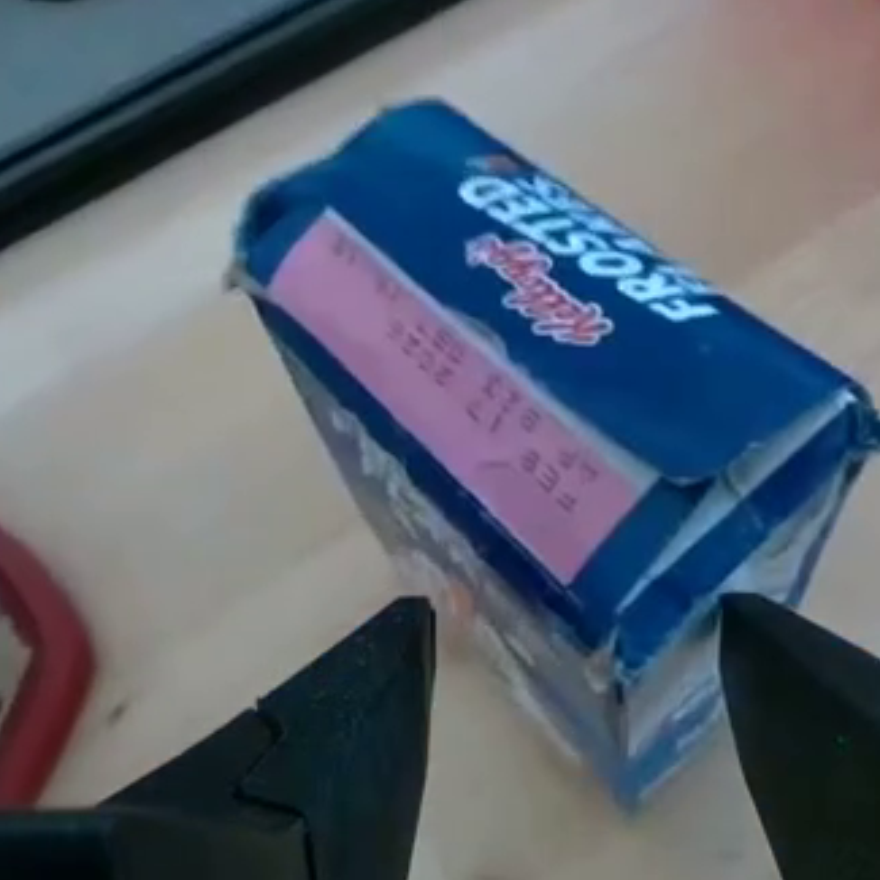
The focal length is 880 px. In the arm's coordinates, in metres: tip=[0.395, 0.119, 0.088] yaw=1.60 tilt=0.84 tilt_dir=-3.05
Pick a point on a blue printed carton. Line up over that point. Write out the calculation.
Blue printed carton: at (602, 445)
Going straight down, the gripper lands at: (573, 624)
Error right in the image ≈ 0.003 m
Error up in the image ≈ 0.010 m
Image right, in the arm's axes = (cos(yaw), sin(yaw)) = (cos(1.60), sin(1.60)) = (-0.029, 1.000)
Image up, in the arm's axes = (-sin(yaw), cos(yaw)) = (-1.000, -0.029)
Move = error right · image right + error up · image up = 0.003 · (-0.029, 1.000) + 0.010 · (-1.000, -0.029) = (-0.010, 0.003) m
Target = tip + move = (0.395, 0.119) + (-0.010, 0.003) = (0.385, 0.122) m
Length of the move = √((-0.010)² + 0.003²) = 0.010 m
Lined up before moving (within 0.02 m)? 0.010 < 0.02, so yes
